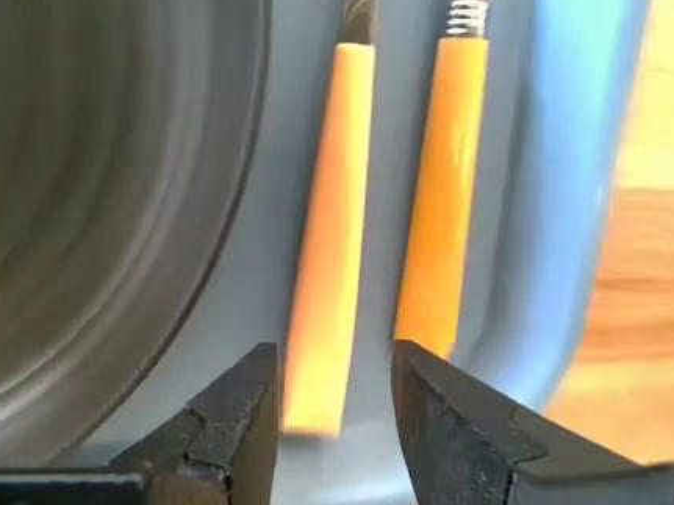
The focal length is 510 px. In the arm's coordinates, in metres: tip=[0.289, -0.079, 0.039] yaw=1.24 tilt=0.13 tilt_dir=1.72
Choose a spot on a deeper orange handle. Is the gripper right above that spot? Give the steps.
Deeper orange handle: pixel (322, 315)
Spot straight below the gripper: (316, 304)
Gap right in the picture ≈ 0.002 m
Gap up in the picture ≈ -0.003 m
Picture right, in the arm's axes = (cos(yaw), sin(yaw)) = (cos(1.24), sin(1.24)) = (0.325, 0.946)
Picture up, in the arm's axes = (-sin(yaw), cos(yaw)) = (-0.946, 0.325)
Move = gap right × picture right + gap up × picture up = 0.002 × (0.325, 0.946) + (-0.003) × (-0.946, 0.325) = (0.003, 0.001) m
New position = tip + move = (0.289, -0.079) + (0.003, 0.001) = (0.292, -0.078) m
Length of the move = √(0.003² + 0.001²) = 0.003 m
Lined up (within 0.02 m)? 0.003 < 0.02, so yes
